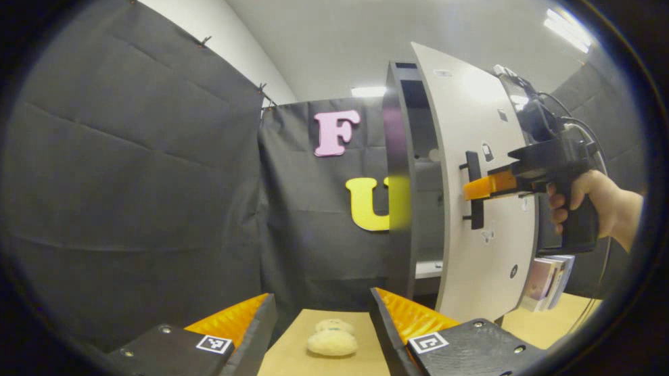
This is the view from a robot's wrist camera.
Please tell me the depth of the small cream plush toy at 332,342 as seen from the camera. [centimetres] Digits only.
46.2
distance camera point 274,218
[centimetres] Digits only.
108.9
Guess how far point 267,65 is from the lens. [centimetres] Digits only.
206.5
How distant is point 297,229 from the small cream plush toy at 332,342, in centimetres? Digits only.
68.7
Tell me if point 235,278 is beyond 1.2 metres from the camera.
no
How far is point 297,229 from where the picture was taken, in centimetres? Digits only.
107.0
